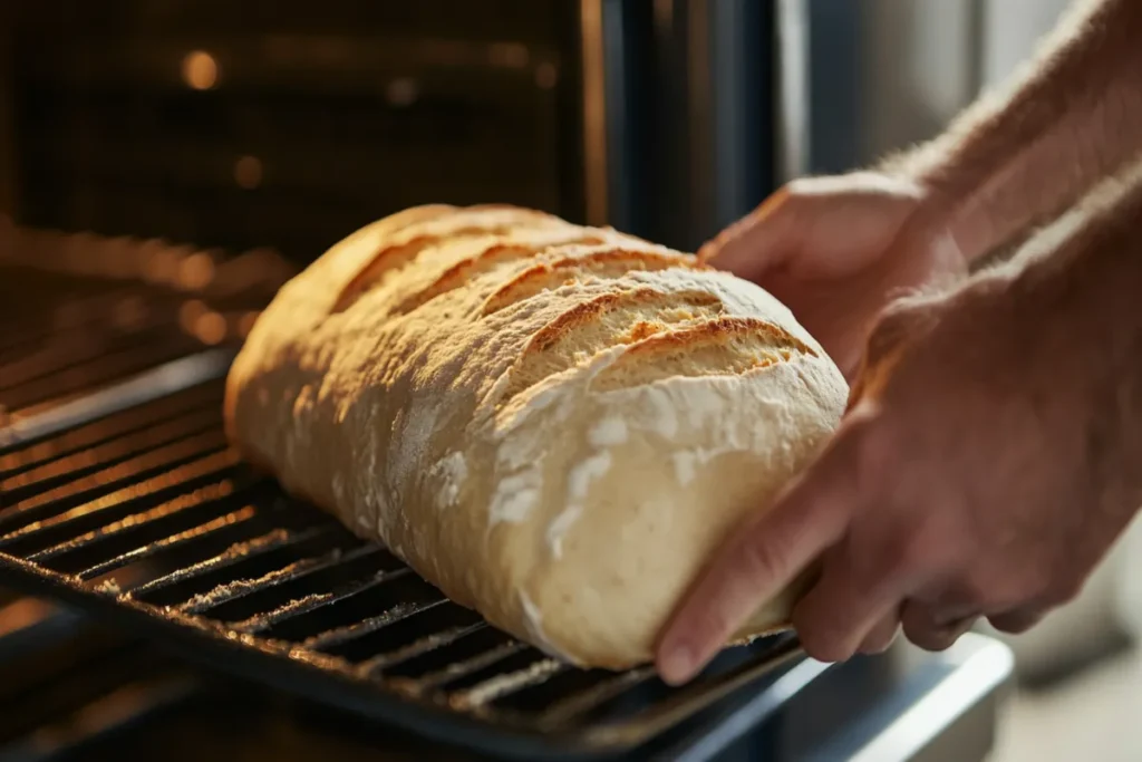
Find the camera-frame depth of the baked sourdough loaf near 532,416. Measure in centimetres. From the lens, the baked sourdough loaf near 532,416 is about 76.2 cm away.
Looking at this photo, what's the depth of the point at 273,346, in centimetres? Seen from the camera, the point at 273,346 lies at a depth of 93.3 cm.
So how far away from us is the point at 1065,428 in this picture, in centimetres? In this image, the depth of the point at 1065,428 is roughly 69.2 cm.
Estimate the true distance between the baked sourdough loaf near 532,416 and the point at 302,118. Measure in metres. The baked sourdough loaf near 532,416 and the point at 302,118 sit about 0.413 m from each other.
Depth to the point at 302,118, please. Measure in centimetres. The point at 302,118 sits 112.0 cm from the camera.
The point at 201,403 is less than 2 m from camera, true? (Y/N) Y
